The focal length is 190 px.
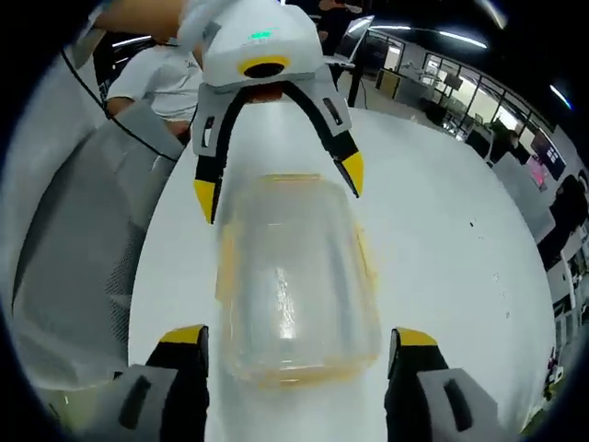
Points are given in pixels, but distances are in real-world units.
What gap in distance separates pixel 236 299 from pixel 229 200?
145mm

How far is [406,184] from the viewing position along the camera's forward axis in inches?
12.47

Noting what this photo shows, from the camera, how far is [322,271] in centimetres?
21.3

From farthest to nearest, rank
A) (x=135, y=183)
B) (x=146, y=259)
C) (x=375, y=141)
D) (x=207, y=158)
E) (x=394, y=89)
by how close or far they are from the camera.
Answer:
1. (x=394, y=89)
2. (x=375, y=141)
3. (x=135, y=183)
4. (x=146, y=259)
5. (x=207, y=158)

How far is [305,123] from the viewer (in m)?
0.416

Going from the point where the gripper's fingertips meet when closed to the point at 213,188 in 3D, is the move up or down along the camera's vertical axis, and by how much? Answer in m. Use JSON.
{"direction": "up", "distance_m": 0.096}

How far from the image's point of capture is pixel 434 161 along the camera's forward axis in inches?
15.50

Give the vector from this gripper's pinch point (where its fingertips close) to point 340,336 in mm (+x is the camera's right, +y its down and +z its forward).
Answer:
(35, 49, 47)

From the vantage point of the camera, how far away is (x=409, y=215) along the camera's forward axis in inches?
10.78

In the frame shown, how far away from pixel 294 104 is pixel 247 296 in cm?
56.1

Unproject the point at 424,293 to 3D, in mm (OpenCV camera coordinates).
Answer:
(167, 77, 203)

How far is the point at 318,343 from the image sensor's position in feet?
0.553

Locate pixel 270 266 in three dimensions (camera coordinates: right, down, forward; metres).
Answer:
(-0.028, 0.036, 0.212)

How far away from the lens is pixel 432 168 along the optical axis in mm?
371

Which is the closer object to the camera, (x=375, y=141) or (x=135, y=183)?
(x=135, y=183)

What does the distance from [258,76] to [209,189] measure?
10.4 centimetres

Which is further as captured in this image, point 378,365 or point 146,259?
point 146,259

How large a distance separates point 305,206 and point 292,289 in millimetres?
117

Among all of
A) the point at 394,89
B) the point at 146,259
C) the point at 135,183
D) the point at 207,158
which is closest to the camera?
the point at 207,158

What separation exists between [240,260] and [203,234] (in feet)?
0.217

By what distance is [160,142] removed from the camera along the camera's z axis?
298mm

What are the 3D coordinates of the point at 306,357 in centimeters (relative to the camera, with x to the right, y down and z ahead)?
(1.0, 11.8, 15.8)

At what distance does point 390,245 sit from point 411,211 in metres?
0.091

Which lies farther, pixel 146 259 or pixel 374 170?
pixel 374 170

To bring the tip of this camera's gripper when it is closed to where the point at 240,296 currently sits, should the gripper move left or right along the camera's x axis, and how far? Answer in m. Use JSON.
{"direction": "left", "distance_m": 0.069}

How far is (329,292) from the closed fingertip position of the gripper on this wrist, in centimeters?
7.7

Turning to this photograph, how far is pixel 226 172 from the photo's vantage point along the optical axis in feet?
0.985
